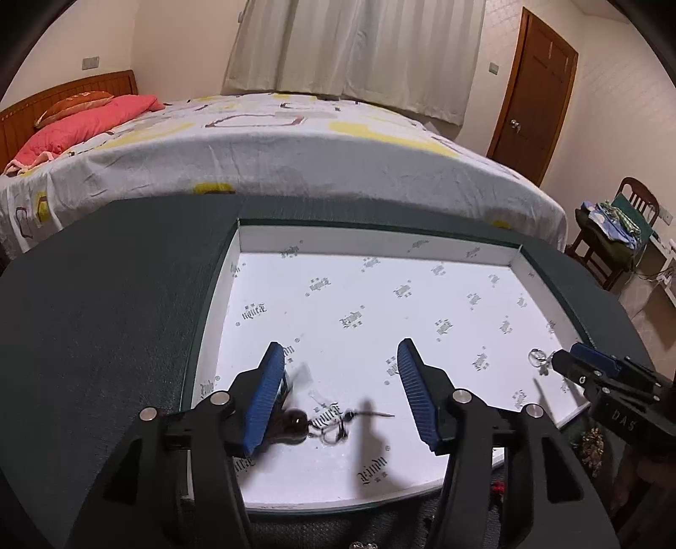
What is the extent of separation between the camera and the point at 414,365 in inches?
3.61

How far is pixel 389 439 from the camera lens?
128mm

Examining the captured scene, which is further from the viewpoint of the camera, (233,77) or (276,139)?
(233,77)

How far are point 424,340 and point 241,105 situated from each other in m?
0.98

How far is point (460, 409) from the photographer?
0.211ft

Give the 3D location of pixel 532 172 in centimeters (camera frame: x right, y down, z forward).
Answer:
(180.0, -104.1, 178.3)

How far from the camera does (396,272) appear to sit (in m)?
0.24

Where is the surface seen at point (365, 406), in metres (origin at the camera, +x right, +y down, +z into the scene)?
(0.014, 0.074, 0.142)

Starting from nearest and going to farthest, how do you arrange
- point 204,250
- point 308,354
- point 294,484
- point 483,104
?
1. point 294,484
2. point 308,354
3. point 204,250
4. point 483,104

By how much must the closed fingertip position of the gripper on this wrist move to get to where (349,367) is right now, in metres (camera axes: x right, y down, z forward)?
(0.005, 0.020, 0.030)

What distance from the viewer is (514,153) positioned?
5.452 feet

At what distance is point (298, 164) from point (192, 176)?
0.18 m

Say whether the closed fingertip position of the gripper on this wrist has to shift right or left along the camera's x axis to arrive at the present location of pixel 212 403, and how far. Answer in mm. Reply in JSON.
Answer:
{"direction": "left", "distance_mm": 42}

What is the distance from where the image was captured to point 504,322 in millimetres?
213

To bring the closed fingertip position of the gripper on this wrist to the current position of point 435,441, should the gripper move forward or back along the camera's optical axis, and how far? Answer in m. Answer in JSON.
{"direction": "back", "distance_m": 0.072}

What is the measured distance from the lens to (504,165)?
5.734 ft

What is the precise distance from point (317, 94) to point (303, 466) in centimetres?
179.6

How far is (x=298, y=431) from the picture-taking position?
0.382ft

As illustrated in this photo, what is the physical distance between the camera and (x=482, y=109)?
1.46 metres

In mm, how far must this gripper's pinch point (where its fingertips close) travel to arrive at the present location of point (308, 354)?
41

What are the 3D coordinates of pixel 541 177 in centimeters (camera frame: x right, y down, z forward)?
(196.6, -103.6, 182.3)

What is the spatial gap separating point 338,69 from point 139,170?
58.10 inches

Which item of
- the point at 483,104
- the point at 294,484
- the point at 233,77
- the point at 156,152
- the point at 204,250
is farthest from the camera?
the point at 483,104

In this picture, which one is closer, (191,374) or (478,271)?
(191,374)

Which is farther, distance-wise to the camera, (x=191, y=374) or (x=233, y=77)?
(x=233, y=77)

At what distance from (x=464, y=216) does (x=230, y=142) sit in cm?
44.4

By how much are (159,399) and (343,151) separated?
403 mm
